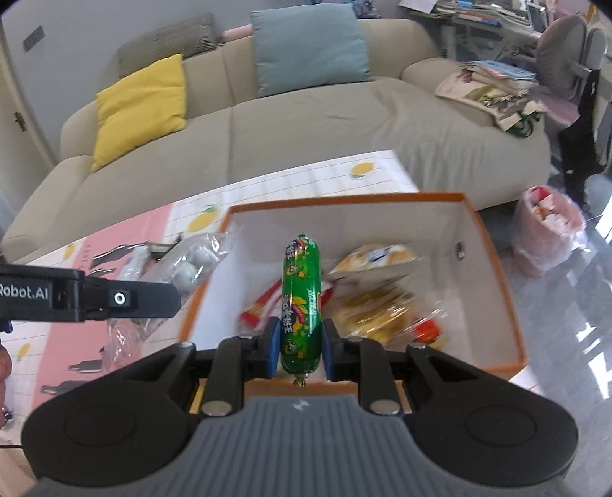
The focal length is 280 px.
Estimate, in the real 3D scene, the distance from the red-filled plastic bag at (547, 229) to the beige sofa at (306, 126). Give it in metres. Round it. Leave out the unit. 0.73
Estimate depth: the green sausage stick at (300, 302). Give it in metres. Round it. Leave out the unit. 0.14
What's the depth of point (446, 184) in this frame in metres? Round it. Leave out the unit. 0.69
